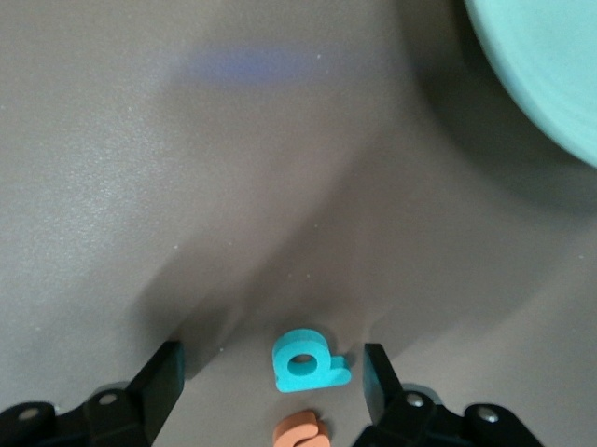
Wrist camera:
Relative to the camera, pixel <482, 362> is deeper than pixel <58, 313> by 2.5 cm.
